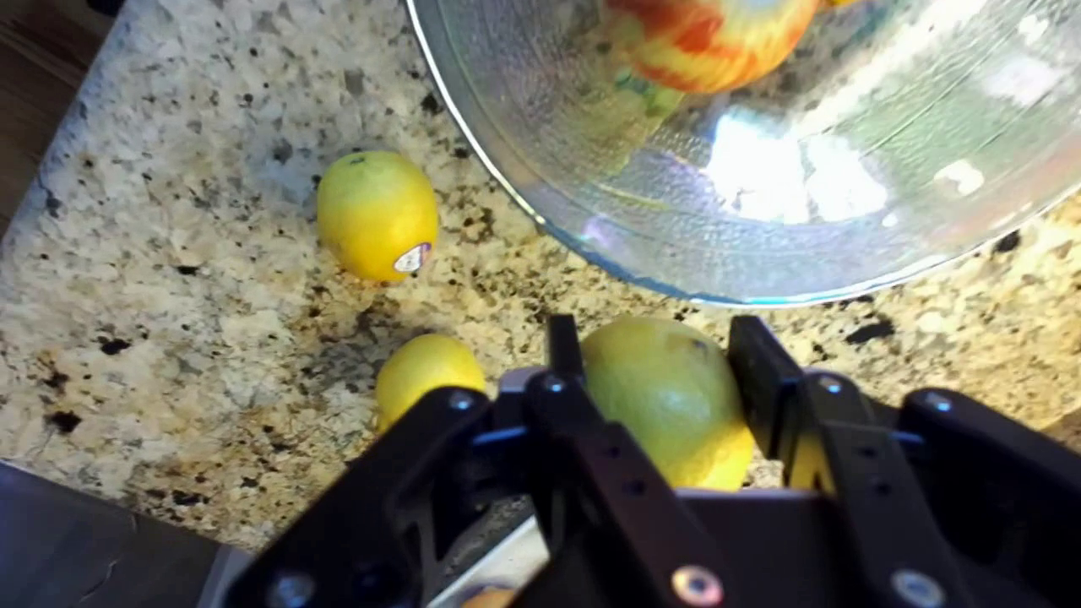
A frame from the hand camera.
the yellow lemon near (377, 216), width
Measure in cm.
5.4 centimeters
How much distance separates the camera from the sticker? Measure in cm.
29.9 centimeters
